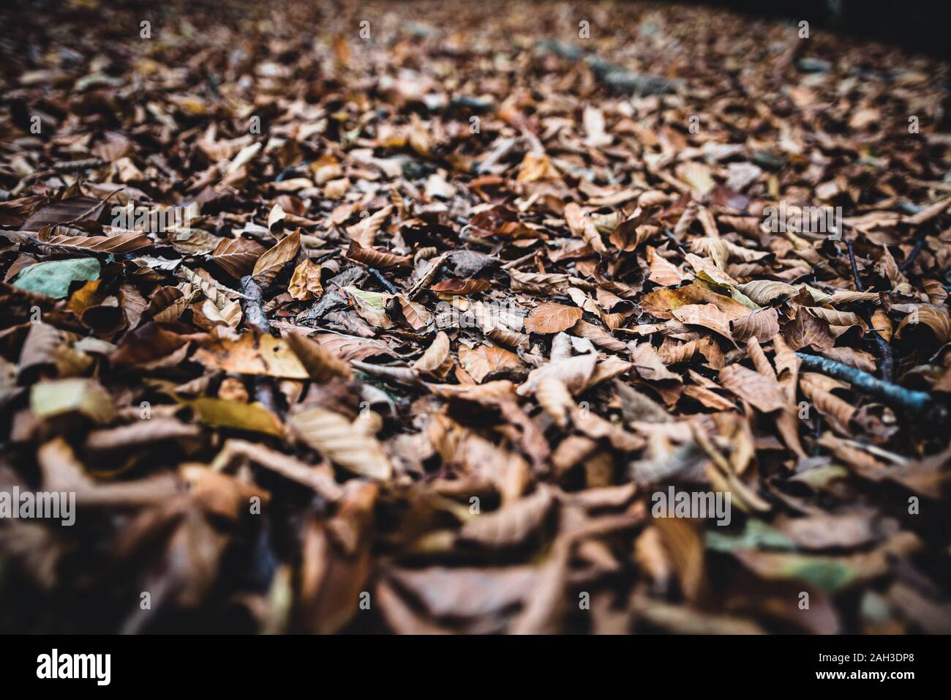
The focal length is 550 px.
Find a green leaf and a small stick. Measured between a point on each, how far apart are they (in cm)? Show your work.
Green leaf: pixel (57, 275), depth ≈ 41.8 cm
Small stick: pixel (874, 385), depth ≈ 39.7 cm
Offset in the image plane ≈ 61.2 cm
Depth offset = 41.8 - 39.7 = 2.1 cm
Total distance = sqrt(offset in the image plane^2 + depth offset^2) = sqrt(61.2^2 + 2.1^2) = 61.2 cm
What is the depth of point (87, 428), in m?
0.326
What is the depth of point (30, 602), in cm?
27.3
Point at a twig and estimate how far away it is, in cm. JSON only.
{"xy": [878, 338], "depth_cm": 45.0}
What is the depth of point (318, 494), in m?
0.319
